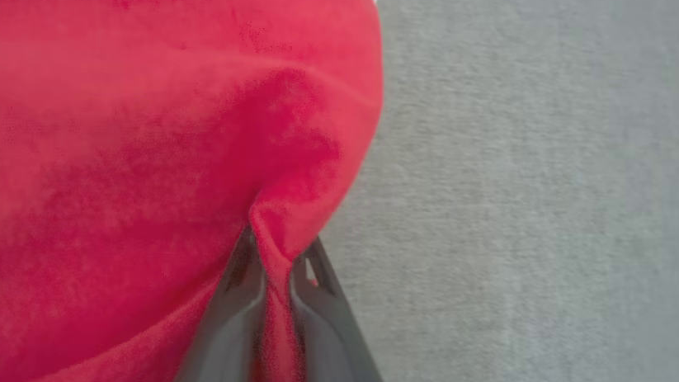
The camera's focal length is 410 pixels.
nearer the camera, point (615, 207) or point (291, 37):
point (291, 37)
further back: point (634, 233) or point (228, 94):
point (634, 233)
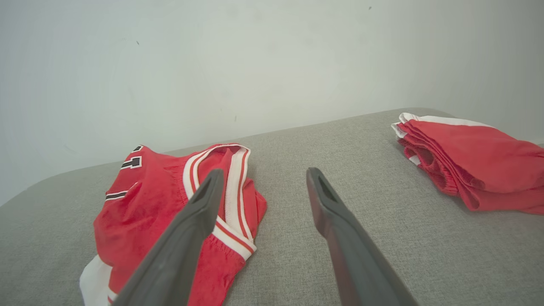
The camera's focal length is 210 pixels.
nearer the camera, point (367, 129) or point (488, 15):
point (367, 129)
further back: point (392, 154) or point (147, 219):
point (392, 154)
